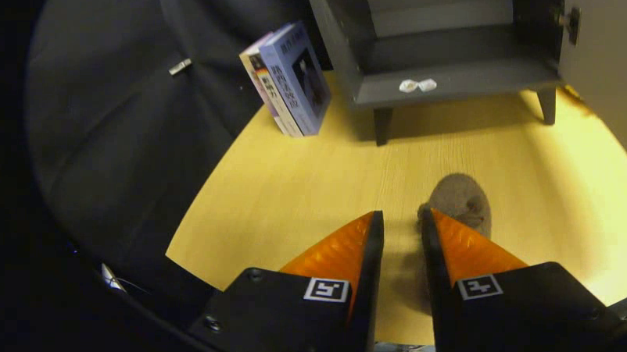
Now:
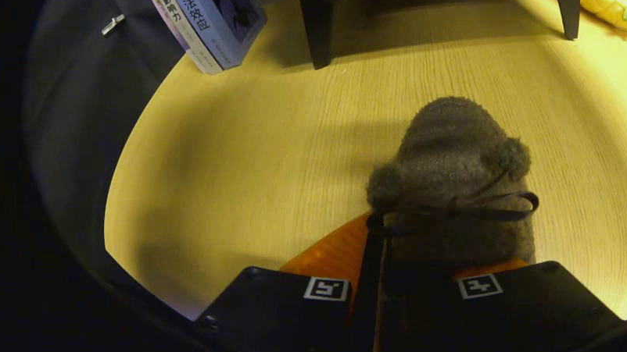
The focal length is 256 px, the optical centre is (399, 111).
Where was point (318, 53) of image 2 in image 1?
[380, 135]
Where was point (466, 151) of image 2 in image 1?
[458, 201]
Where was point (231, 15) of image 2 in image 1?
[311, 95]
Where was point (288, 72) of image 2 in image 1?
[358, 146]
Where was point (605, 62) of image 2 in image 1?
[572, 141]
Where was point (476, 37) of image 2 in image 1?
[483, 129]
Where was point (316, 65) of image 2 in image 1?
[377, 144]
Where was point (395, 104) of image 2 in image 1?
[426, 175]
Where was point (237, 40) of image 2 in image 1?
[315, 115]
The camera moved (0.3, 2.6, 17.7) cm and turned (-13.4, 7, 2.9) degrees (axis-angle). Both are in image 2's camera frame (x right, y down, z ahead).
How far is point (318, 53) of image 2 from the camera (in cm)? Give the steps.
Same point in image 1: (380, 135)
Lens distortion: too large to triangulate
Depth by eye ≈ 28.9 cm
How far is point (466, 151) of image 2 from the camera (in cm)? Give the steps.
Same point in image 1: (458, 201)
Lens distortion: too large to triangulate
Depth by eye ≈ 12.7 cm
